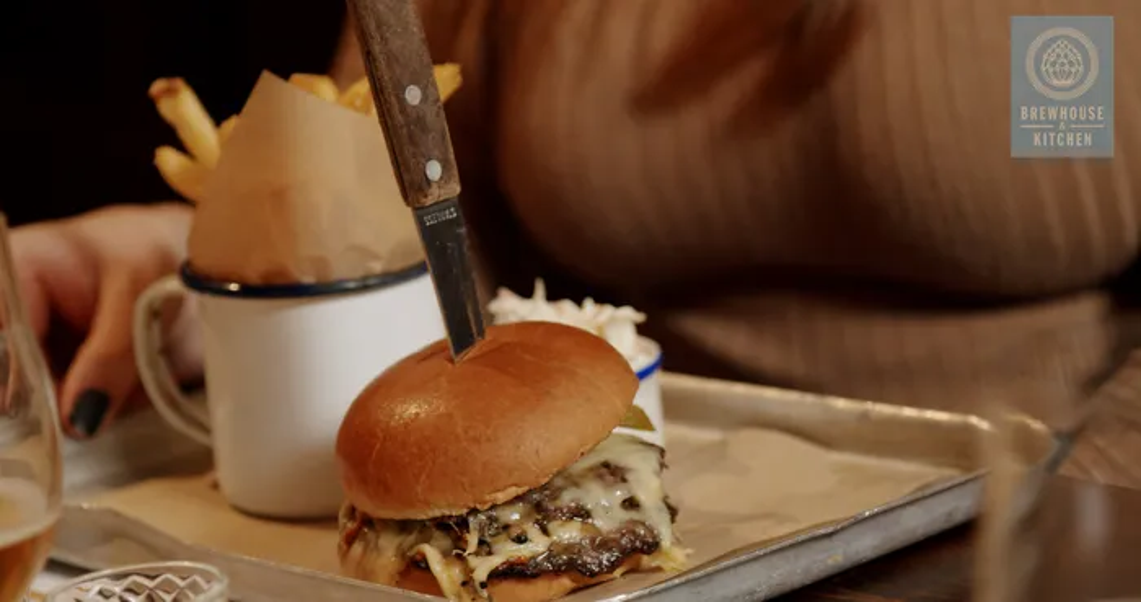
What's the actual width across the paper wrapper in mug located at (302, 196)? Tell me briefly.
The paper wrapper in mug located at (302, 196): about 0.073 m.

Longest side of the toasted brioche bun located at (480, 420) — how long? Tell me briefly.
About 0.100 m.

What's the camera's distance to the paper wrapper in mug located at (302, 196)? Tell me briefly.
That's 0.693 m.

